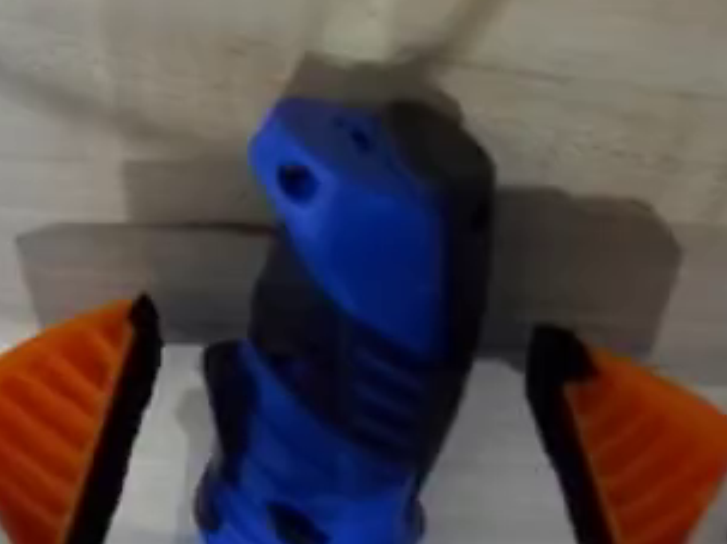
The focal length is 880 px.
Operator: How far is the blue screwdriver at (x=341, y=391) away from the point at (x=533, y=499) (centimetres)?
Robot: 9.3
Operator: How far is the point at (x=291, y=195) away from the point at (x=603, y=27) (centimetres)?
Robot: 6.6
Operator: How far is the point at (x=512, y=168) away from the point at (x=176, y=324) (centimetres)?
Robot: 8.6
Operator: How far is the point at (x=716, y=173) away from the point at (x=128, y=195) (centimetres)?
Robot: 12.2
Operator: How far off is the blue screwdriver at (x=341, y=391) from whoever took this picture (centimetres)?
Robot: 17.9
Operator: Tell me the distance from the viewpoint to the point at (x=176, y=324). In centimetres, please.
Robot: 20.7
